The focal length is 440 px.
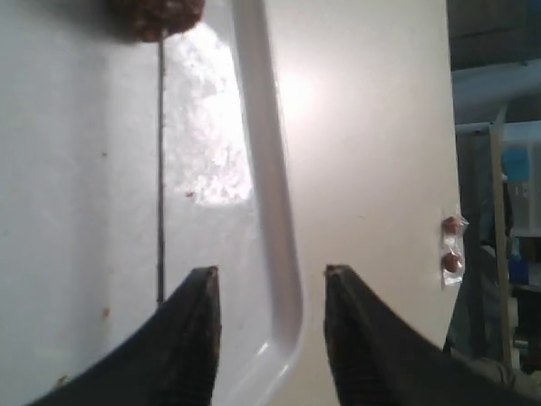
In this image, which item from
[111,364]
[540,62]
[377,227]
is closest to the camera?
[111,364]

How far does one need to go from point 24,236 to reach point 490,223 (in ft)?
4.84

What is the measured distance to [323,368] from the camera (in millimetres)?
279

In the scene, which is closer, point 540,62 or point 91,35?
point 91,35

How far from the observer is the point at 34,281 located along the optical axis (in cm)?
12.1

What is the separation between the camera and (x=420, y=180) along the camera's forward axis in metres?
0.51

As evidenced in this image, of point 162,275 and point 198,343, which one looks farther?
point 162,275

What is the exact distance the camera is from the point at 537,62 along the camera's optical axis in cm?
159.3

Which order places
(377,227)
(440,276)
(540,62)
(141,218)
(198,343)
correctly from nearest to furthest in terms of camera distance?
(198,343) < (141,218) < (377,227) < (440,276) < (540,62)

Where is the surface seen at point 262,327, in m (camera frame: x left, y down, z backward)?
(0.004, 0.060, -0.219)

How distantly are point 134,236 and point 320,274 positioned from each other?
0.502ft

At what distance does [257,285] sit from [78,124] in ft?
0.38

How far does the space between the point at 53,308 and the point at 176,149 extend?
0.221 feet

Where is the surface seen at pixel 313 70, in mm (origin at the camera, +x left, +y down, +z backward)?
(-27, -81, -270)

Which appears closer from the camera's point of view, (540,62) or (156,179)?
(156,179)

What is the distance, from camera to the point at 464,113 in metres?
1.70

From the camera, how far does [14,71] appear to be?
0.374 ft

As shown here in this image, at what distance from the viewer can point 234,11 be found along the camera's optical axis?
19.4 centimetres

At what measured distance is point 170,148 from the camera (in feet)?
0.53

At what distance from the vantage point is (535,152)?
4.195 ft

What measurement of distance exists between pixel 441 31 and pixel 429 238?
30.1 cm

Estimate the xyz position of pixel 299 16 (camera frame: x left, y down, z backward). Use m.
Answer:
(-0.017, -0.107, -0.252)

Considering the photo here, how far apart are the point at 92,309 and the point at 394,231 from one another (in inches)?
12.89
